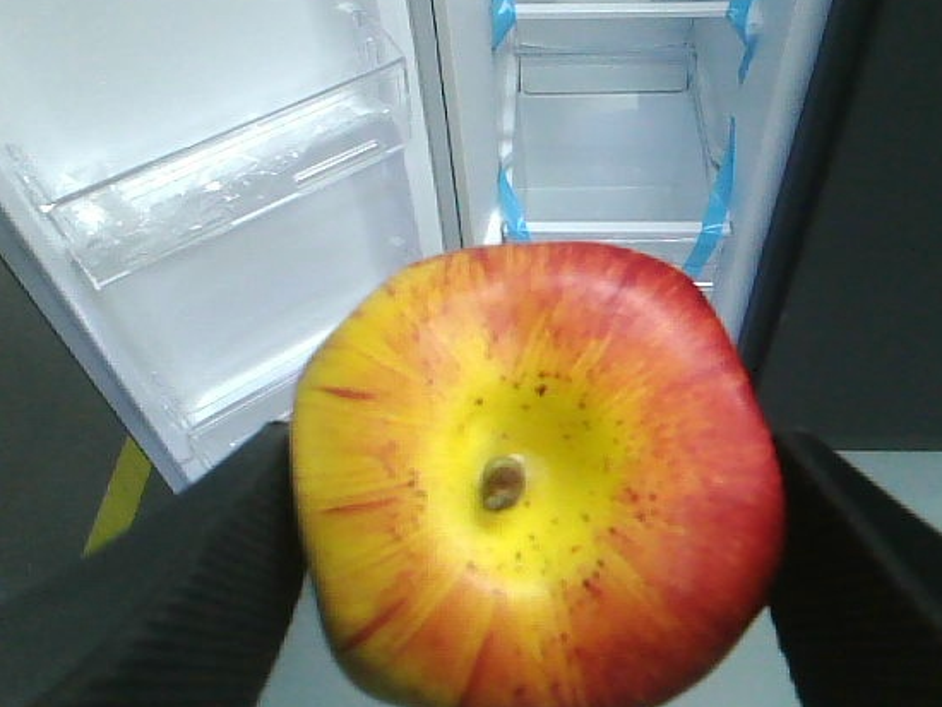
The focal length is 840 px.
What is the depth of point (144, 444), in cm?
81.0
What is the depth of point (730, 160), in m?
1.079
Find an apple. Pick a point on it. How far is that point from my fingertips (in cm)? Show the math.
Where the fingertips would meet: at (542, 489), depth ≈ 12.0 cm
Apple: at (536, 483), depth ≈ 10.5 cm
Forward = object depth - fingertip depth = 10.5 - 12.0 = -1.5 cm
Right of the fingertips ≈ -0.1 cm
Down from the fingertips ≈ -0.5 cm
Distance = √(forward² + right² + down²) = √((-1.5)² + (-0.1)² + (-0.5)²) = 1.6 cm
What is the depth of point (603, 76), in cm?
133.1
